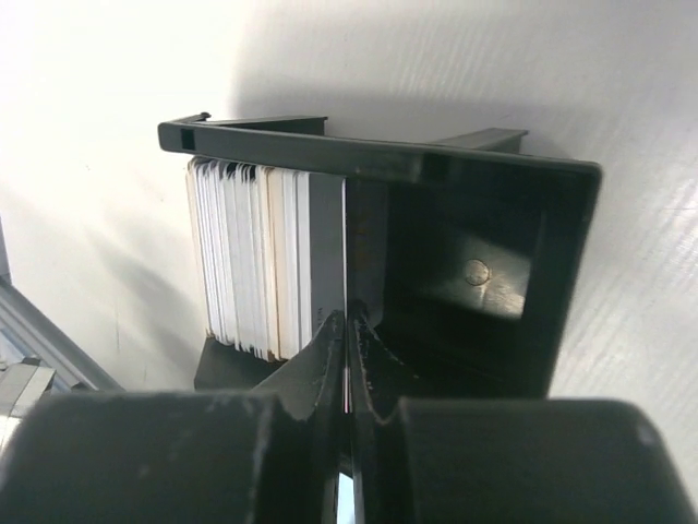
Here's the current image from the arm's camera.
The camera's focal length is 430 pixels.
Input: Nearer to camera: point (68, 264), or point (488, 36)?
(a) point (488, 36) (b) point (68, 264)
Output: a
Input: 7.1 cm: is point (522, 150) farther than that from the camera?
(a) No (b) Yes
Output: b
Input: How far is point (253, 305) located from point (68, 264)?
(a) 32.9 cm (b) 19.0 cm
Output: a
